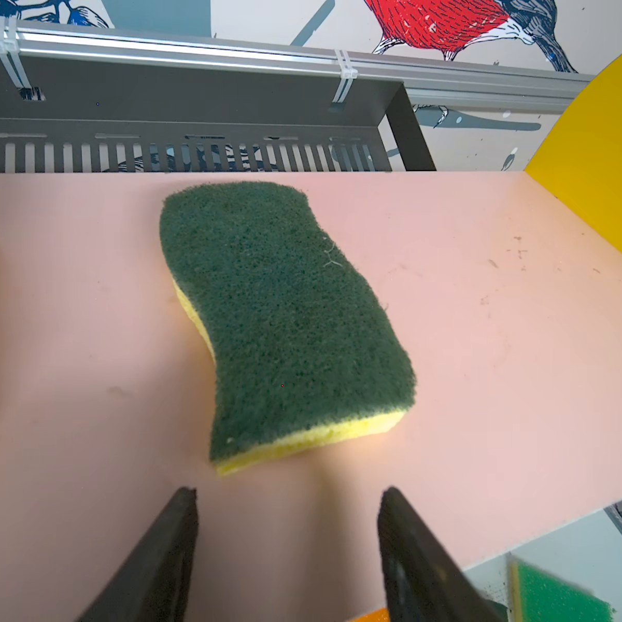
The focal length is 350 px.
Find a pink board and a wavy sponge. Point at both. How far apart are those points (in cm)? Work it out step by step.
Pink board: pixel (583, 392), depth ≈ 15.1 cm
Wavy sponge: pixel (313, 368), depth ≈ 10.6 cm
Offset across the image ≈ 12.2 cm
Depth offset = 15.1 − 10.6 = 4.5 cm
Distance = √(offset across the image² + depth offset²) = √(12.2² + 4.5²) = 13.0 cm
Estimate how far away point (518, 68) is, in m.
0.43
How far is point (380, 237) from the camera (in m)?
0.19
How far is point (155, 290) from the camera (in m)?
0.15
